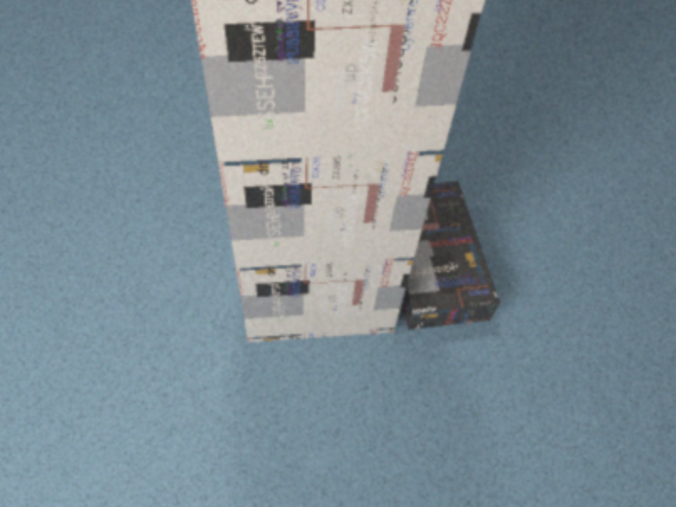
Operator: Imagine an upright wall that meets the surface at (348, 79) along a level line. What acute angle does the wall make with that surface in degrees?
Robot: 0
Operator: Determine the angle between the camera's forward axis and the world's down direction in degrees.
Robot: 34
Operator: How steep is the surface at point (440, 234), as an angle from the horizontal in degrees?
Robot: 0
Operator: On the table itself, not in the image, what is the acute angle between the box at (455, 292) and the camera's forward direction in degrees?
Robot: 13
